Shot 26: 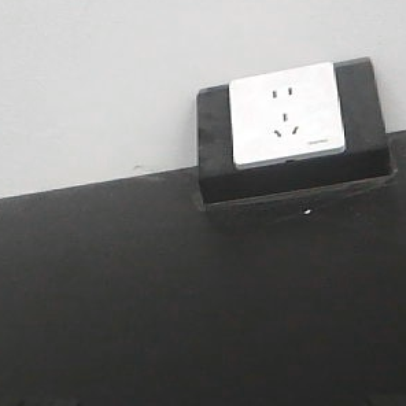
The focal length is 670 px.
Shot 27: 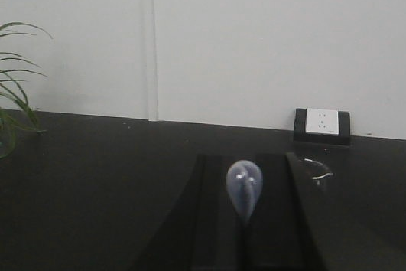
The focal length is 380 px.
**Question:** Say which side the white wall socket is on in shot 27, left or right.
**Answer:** Right

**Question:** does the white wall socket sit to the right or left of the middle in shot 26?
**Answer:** Right

